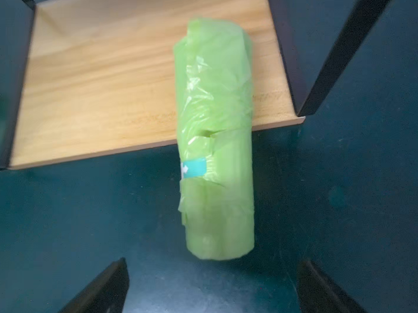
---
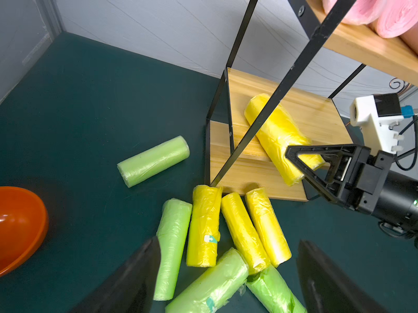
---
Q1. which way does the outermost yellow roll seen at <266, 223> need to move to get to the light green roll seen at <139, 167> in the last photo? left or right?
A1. Left

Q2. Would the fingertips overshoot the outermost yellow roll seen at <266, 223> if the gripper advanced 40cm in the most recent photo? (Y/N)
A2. Y

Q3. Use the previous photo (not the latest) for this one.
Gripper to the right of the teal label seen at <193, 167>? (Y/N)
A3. Y

